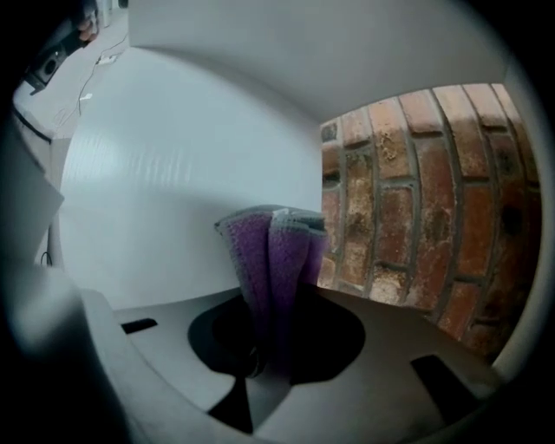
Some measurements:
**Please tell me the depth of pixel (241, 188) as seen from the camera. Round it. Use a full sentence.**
From the lens, pixel (241, 188) is about 4 inches away.

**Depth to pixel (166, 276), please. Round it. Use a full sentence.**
Pixel (166, 276) is at a depth of 3 inches.

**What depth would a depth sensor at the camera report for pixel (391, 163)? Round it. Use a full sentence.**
Relative to the camera, pixel (391, 163) sits at a depth of 6 inches.

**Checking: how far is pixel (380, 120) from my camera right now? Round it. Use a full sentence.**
Pixel (380, 120) lies at roughly 6 inches from the camera.

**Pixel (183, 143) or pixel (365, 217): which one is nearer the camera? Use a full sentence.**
The nearer to the camera, of pixel (183, 143) and pixel (365, 217), is pixel (183, 143).

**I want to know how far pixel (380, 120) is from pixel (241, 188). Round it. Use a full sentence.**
The distance from pixel (380, 120) to pixel (241, 188) is 10 inches.

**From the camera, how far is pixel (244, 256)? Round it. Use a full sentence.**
From where the picture was taken, pixel (244, 256) is about 3 inches away.

